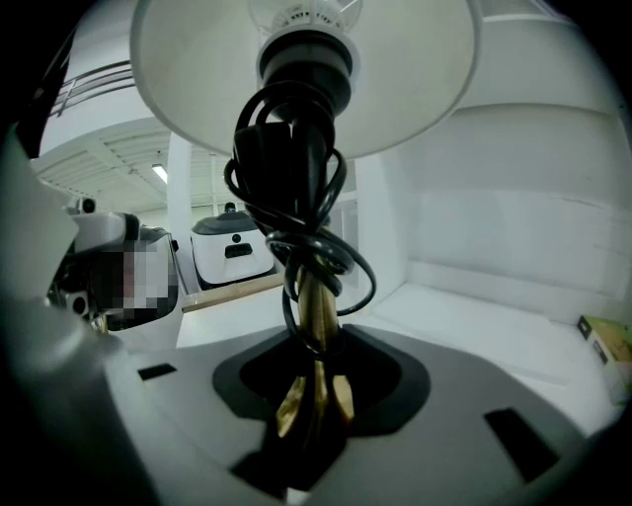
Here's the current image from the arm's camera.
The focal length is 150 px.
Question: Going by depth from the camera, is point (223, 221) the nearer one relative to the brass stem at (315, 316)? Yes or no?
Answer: no

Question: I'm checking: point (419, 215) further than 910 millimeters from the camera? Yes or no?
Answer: no

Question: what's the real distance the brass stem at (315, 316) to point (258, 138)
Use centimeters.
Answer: Somewhere around 11.2 centimeters.

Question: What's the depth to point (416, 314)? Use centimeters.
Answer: Close to 26.0 centimeters.

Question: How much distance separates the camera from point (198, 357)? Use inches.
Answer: Its depth is about 7.2 inches.

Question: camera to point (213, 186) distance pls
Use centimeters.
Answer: About 310.8 centimeters from the camera.

